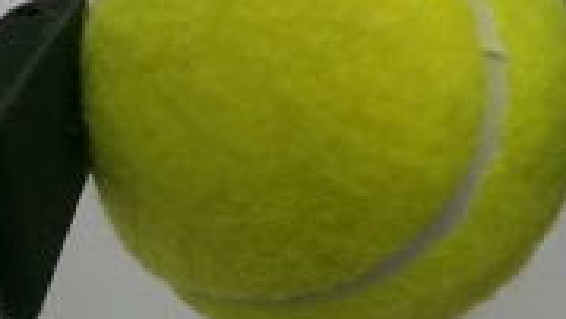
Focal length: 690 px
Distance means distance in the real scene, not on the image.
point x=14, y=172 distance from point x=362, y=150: 4.0 centimetres
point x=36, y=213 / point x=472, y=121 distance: 5.4 centimetres
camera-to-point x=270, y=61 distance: 8.0 centimetres
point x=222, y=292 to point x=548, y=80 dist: 4.9 centimetres
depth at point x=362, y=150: 7.9 centimetres
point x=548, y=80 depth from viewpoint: 8.4 centimetres
